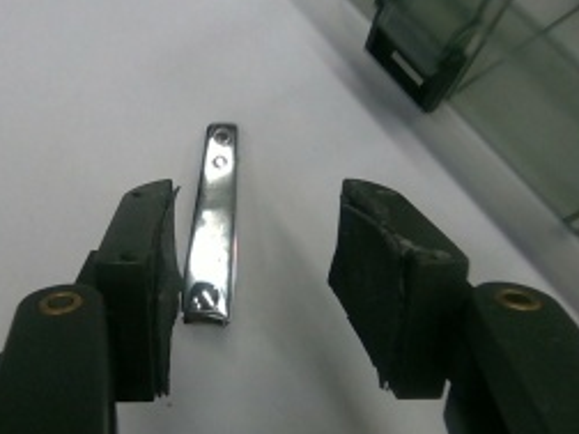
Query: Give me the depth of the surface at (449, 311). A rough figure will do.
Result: 3 in
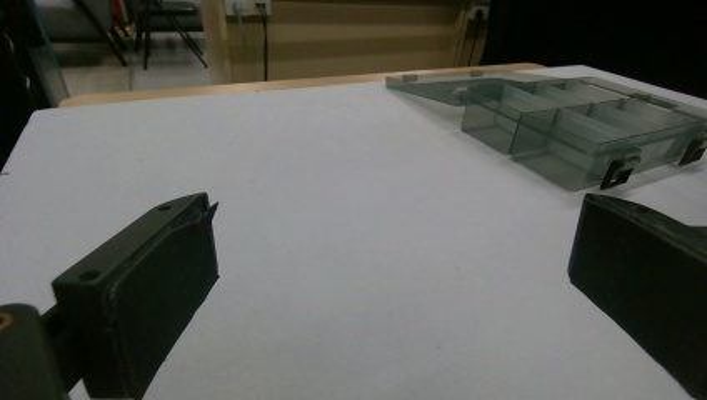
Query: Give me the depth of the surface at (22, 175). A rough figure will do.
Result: 9 in
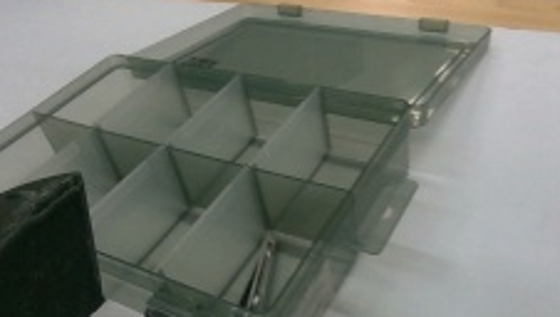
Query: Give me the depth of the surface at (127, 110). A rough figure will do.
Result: 12 in
